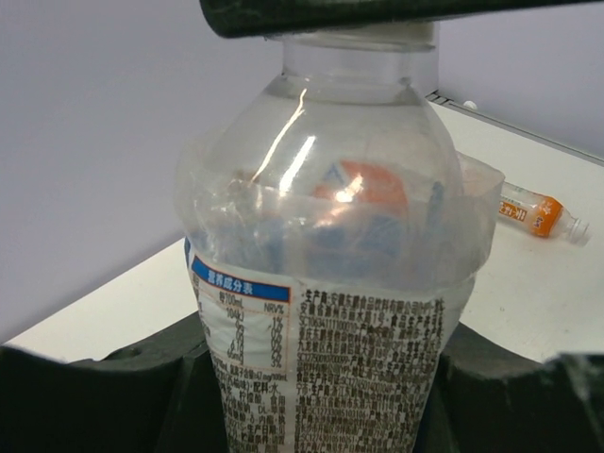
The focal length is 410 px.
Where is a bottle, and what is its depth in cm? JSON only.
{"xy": [532, 211], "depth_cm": 65.9}
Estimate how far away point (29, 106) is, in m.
0.543
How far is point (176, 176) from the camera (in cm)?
73.2
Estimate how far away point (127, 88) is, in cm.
61.1
